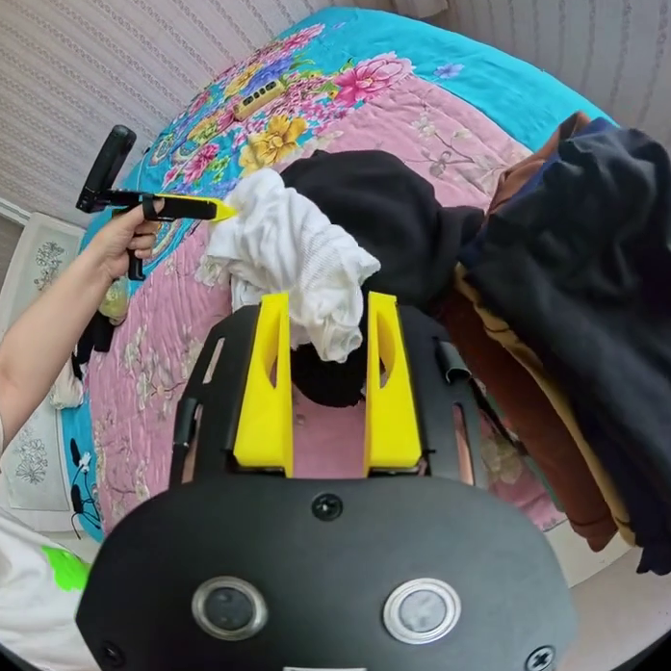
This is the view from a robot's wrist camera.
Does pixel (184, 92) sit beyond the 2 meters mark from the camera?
No.
